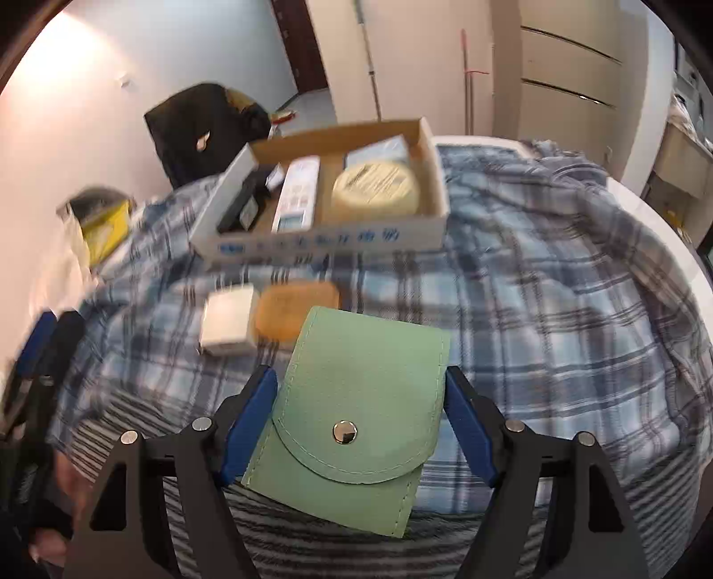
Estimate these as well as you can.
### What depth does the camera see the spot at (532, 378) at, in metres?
about 0.145 metres

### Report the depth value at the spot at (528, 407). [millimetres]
about 137 millimetres

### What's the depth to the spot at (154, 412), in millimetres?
about 167 millimetres

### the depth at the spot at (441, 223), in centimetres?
about 19.2 centimetres

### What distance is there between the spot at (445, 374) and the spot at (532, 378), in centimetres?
about 8.7 centimetres

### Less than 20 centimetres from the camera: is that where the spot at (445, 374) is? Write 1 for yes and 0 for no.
1

